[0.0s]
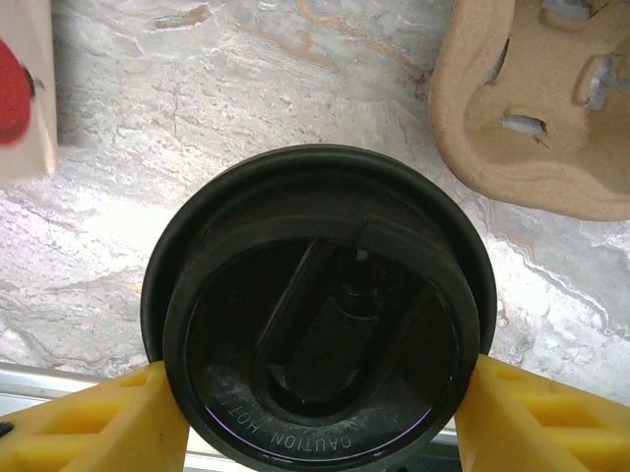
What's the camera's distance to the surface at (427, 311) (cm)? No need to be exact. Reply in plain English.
Relative to the camera, the surface at (427, 311) sits at a depth of 8 centimeters.
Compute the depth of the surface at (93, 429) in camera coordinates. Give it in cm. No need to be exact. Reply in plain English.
In this image, the depth of the surface at (93, 429) is roughly 7 centimeters.
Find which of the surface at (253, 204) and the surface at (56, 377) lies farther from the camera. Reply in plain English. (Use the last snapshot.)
Of the surface at (253, 204) and the surface at (56, 377), the one farther from the camera is the surface at (56, 377).
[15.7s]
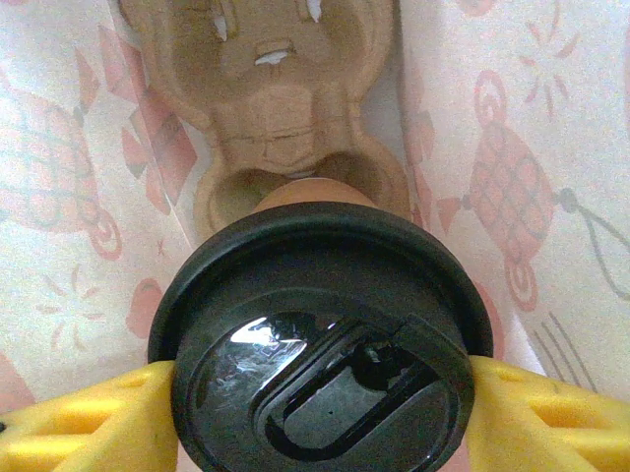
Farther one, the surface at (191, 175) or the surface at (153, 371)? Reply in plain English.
Seen from the camera, of the surface at (191, 175) and the surface at (153, 371) the further one is the surface at (191, 175).
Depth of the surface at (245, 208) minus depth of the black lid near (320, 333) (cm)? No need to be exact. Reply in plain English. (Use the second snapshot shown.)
Measured from the camera, the surface at (245, 208) sits behind the black lid near (320, 333) by 13 centimeters.
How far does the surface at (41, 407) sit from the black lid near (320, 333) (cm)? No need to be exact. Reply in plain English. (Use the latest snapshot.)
In the real scene, the black lid near (320, 333) and the surface at (41, 407) are separated by 5 centimeters, point to point.
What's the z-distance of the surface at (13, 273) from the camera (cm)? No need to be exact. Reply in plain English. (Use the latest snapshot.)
The distance from the camera to the surface at (13, 273) comes out to 9 centimeters.
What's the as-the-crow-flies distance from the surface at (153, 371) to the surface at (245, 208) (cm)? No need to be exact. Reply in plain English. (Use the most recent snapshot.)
Measured point to point, the surface at (153, 371) and the surface at (245, 208) are 13 centimeters apart.
